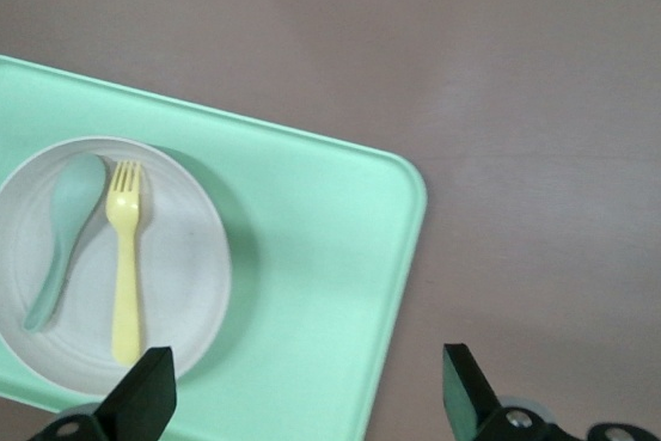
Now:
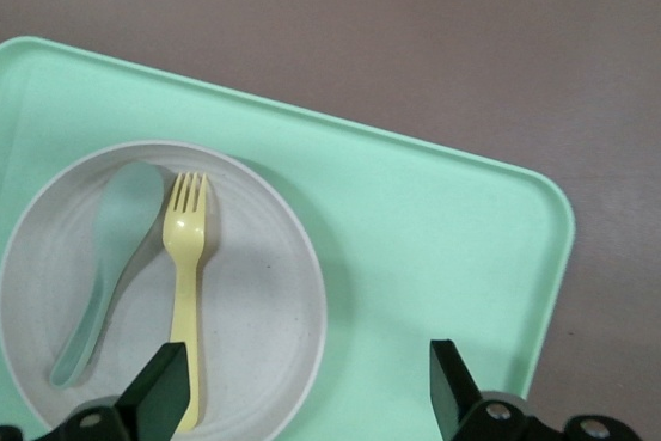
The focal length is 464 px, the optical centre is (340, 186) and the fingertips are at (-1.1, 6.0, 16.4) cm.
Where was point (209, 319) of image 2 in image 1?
[146, 277]
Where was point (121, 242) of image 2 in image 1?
[73, 216]
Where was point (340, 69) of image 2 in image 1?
[244, 76]
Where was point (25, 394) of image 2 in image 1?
[3, 338]
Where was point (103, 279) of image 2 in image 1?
[61, 246]
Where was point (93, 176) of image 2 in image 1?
[51, 165]
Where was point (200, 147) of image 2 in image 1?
[132, 141]
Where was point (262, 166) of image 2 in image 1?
[184, 154]
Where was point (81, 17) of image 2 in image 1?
[38, 38]
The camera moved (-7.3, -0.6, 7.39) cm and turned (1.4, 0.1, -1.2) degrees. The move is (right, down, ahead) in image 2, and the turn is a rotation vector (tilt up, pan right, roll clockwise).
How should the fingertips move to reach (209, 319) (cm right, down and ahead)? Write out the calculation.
Match in image 1: (146, 277)
Lens distortion: small
Corrected for the turn = (146, 277) rotated by (-1.4, -0.1, 1.2) degrees = (142, 285)
Disparity in x = 142 - 209 = -67 px
Pixels from centre = 142 - 340 = -198 px
Depth = (focal length * move right - pixels from centre * move ahead) / disparity = (464 * (-7.3) - (-198) * 7.39) / (-67) = (-3387.2 - (-1463.22)) / (-67) = -1923.98 / (-67) = 28.7 cm
Right of the camera = (x - centre x) * depth / focal length = (209 - 340) * 28.7 / 464 = -8.1 cm
Down from the camera = (y - centre y) * depth / focal length = (319 - 186) * 28.7 / 464 = 8.2 cm
Offset = (right, down, depth) - fingertips = (-8.1, 8.2, 28.7) - (-1.1, 6.0, 16.4) = (-7.0, 2.2, 12.3) cm
Would the fingertips close on that exact spot? no
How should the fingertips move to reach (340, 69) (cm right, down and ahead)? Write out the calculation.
Match in image 1: (244, 76)
Lens distortion: small
Corrected for the turn = (244, 76) rotated by (-1.4, -0.1, 1.2) degrees = (246, 86)
Disparity in x = 246 - 340 = -94 px
Pixels from centre = 246 - 340 = -94 px
Depth = (focal length * move right - pixels from centre * move ahead) / disparity = (464 * (-7.3) - (-94) * 7.39) / (-94) = (-3387.2 - (-694.66)) / (-94) = -2692.54 / (-94) = 28.6 cm
Right of the camera = (x - centre x) * depth / focal length = (340 - 340) * 28.6 / 464 = 0.0 cm
Down from the camera = (y - centre y) * depth / focal length = (69 - 186) * 28.6 / 464 = -7.2 cm
Offset = (right, down, depth) - fingertips = (0.0, -7.2, 28.6) - (-1.1, 6.0, 16.4) = (1.1, -13.2, 12.2) cm
Would the fingertips close on that exact spot? no
